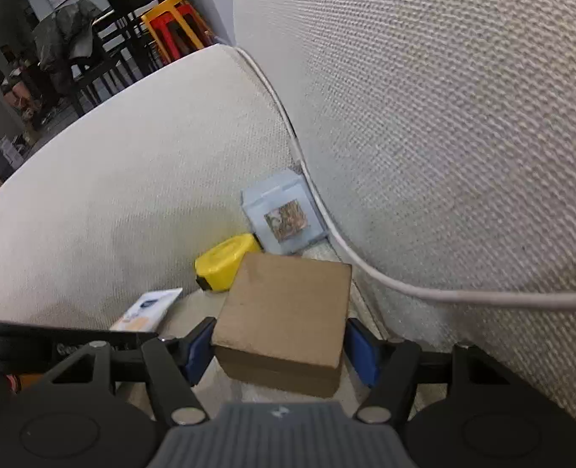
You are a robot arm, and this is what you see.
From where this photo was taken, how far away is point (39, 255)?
around 22.3 centimeters
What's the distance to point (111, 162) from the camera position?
around 24.4 centimeters
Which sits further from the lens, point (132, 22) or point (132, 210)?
point (132, 22)
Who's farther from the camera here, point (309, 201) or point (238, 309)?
point (309, 201)
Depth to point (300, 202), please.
around 19.1 centimeters
